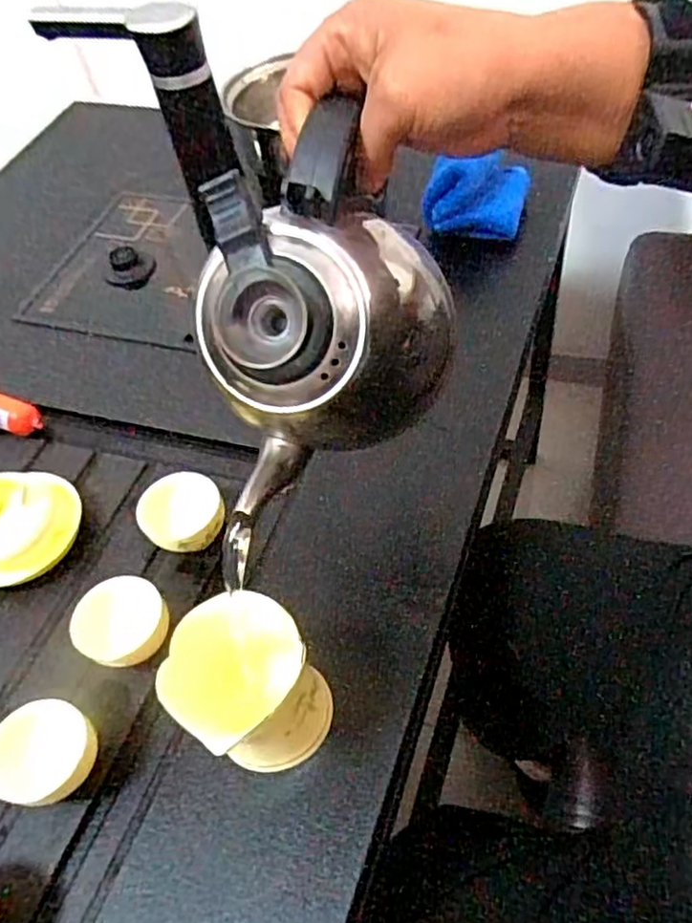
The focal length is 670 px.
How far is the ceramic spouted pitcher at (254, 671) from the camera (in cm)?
39.7
